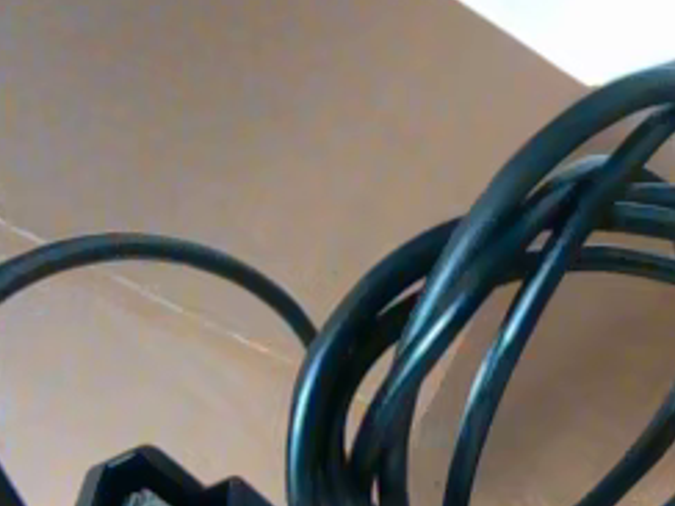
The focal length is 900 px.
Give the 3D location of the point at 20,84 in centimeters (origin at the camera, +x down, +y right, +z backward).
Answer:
(-14.5, -26.8, -87.5)

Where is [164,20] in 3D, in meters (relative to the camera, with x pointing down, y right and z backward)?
(-0.209, -0.149, -0.887)

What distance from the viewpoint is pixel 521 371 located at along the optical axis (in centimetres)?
75.6

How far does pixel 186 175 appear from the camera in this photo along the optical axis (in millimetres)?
891

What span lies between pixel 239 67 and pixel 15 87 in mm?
191

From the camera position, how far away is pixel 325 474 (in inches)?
4.35

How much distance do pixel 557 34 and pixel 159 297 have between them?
45.8 cm

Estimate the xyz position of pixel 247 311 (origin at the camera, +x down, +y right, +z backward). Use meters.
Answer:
(0.057, -0.081, -0.900)

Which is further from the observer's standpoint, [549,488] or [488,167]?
[488,167]

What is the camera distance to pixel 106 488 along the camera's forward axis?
0.604 ft

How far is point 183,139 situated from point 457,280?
0.807 meters

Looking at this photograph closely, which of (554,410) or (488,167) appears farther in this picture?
(488,167)

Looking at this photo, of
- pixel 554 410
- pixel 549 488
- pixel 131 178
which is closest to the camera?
pixel 549 488

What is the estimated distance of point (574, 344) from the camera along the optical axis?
0.688 meters

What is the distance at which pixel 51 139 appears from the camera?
2.882 feet

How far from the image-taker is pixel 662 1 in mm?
706

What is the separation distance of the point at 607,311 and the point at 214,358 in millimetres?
401

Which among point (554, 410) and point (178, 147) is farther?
point (178, 147)

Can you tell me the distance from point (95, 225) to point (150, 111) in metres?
0.115

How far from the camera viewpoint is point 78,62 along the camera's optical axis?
880mm

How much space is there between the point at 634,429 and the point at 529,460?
0.133 m

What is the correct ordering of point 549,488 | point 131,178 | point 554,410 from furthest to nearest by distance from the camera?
point 131,178
point 554,410
point 549,488

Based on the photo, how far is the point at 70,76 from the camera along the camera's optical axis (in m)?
0.879
